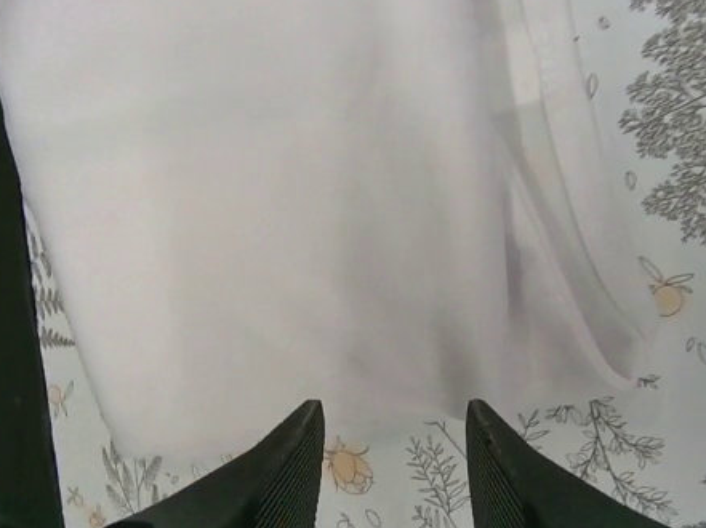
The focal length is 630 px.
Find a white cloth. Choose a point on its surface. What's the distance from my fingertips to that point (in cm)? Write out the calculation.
Where the fingertips would meet: at (393, 414), depth ≈ 14.9 cm
White cloth: at (300, 189), depth ≈ 21.2 cm
Ahead = object depth − fingertip depth = 21.2 − 14.9 = 6.3 cm
Right of the fingertips ≈ -3.2 cm
Down from the fingertips ≈ -6.8 cm
Total distance = √(ahead² + right² + down²) = √(6.3² + (-3.2)² + (-6.8)²) = 9.8 cm
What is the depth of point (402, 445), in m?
0.242
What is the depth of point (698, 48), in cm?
19.1
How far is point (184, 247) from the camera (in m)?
0.224
